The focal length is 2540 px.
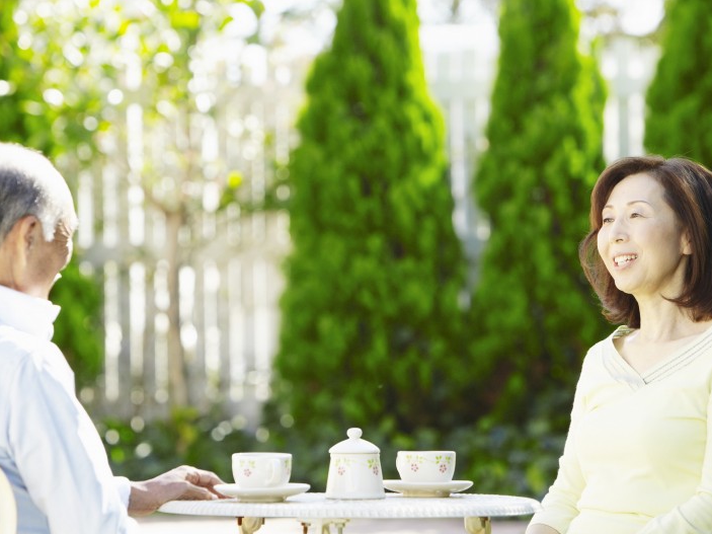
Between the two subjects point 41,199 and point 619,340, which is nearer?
point 41,199

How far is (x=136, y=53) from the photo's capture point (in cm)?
1399

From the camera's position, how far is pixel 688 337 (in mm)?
4901

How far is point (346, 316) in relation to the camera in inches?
550

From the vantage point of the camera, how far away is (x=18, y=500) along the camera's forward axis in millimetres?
3893

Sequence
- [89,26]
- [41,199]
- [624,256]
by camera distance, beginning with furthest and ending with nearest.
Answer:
[89,26] > [624,256] > [41,199]

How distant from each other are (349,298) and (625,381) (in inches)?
356

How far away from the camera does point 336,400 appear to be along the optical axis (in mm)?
13884

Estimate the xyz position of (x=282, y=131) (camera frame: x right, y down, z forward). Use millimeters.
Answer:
(-462, -848, 15846)

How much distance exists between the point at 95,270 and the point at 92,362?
1.24 meters

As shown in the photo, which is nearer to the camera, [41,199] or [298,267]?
[41,199]

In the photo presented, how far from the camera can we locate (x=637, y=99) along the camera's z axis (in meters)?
15.0

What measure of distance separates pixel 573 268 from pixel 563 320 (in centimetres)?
30

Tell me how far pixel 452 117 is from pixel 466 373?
6.97ft

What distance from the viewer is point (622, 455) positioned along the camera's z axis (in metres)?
4.80

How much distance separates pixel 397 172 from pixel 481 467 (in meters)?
2.06

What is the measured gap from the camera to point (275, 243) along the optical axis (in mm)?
15738

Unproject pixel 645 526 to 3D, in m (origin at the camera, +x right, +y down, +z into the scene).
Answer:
(0.52, 0.47, 4.57)

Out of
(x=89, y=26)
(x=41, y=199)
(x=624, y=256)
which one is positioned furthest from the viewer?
(x=89, y=26)

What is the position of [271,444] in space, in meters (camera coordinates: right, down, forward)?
(-0.46, 0.98, 14.00)

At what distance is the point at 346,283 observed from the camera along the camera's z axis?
13.9 meters

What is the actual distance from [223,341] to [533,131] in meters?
2.96

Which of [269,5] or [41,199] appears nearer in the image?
[41,199]
